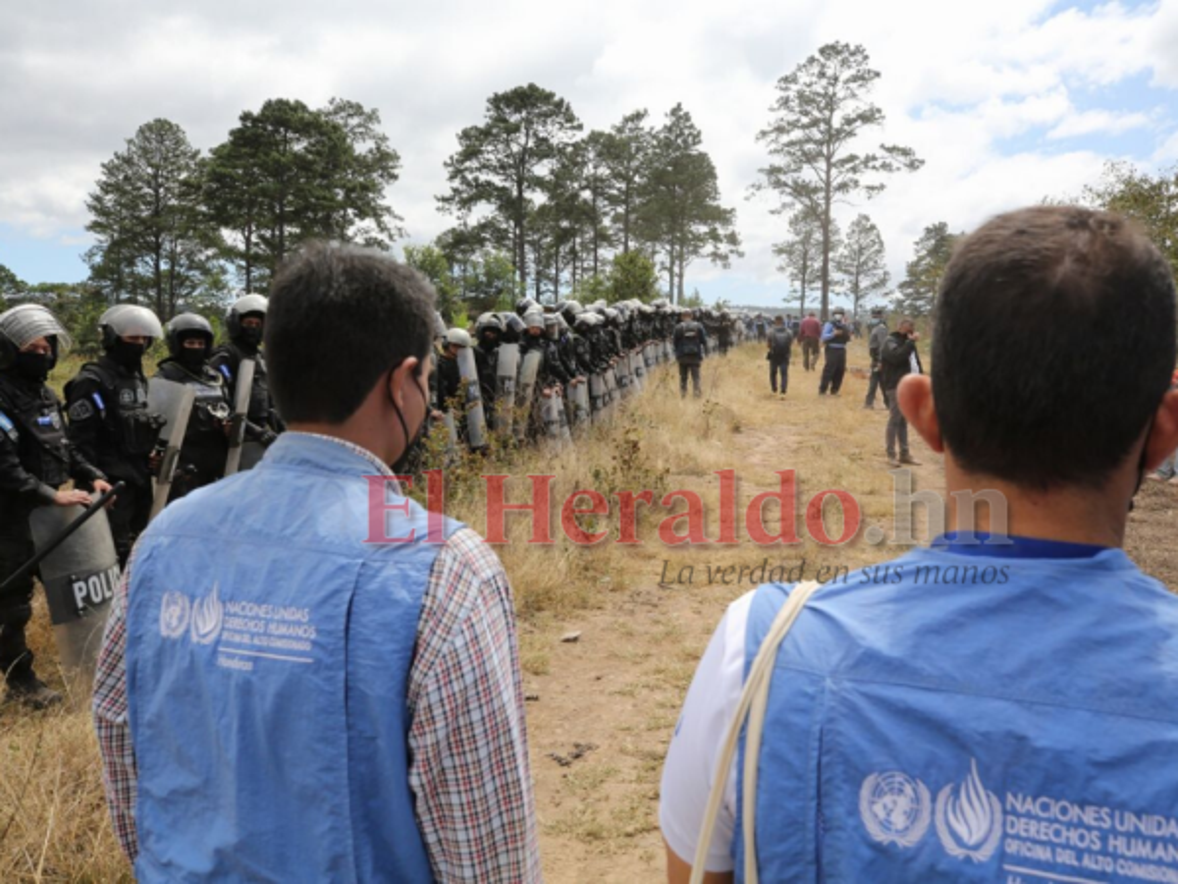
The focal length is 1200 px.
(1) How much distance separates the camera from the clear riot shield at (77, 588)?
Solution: 4.60 m.
